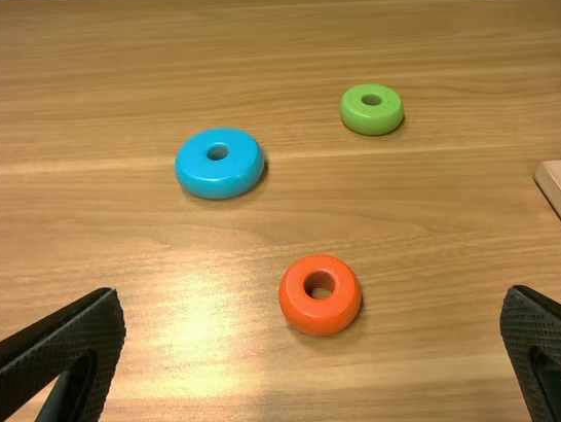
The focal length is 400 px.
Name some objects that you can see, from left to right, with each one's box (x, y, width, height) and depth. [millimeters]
blue ring: [175, 128, 89, 72]; 278 mm
orange ring: [278, 254, 83, 82]; 198 mm
green ring: [340, 84, 64, 52]; 320 mm

